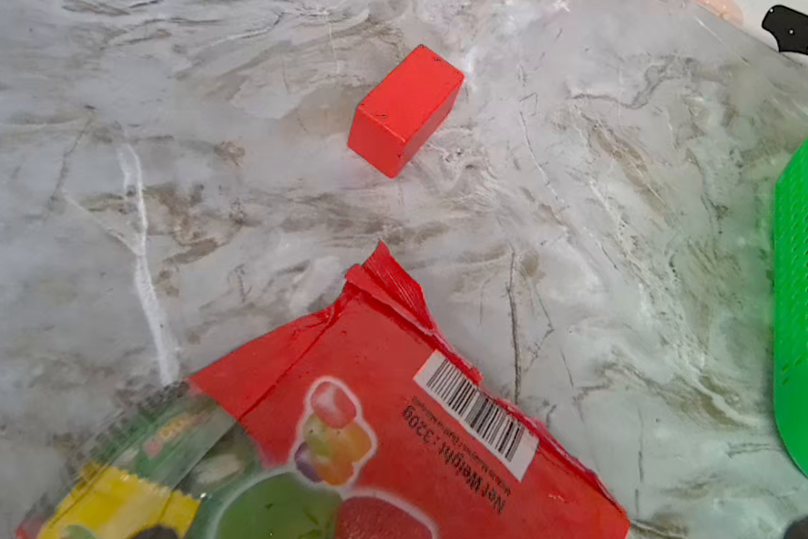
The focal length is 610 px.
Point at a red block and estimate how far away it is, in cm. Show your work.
Pixel: (404, 110)
Opposite edges: (363, 158), (446, 60)
Size in the image = √((446 − 363)² + (158 − 60)²) = 128 px
Real size ≈ 6.2 cm
Distance = focal length × real size ÷ size in the image = 610 × 6.2 ÷ 128 = 29.5 cm
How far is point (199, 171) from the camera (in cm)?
26.2
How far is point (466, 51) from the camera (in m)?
0.36
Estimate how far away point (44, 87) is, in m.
0.26
